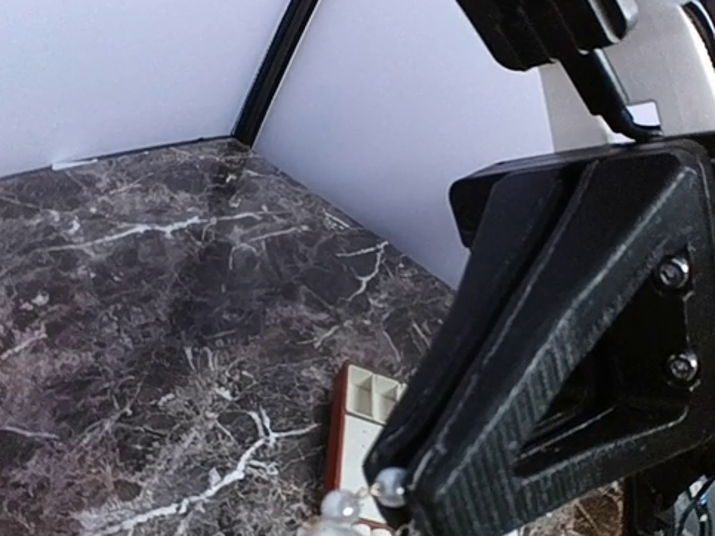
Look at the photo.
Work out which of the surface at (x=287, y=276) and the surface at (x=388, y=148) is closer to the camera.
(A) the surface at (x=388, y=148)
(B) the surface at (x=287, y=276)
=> B
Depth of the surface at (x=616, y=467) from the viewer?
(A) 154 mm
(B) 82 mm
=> B
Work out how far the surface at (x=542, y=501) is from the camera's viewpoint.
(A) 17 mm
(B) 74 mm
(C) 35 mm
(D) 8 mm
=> B
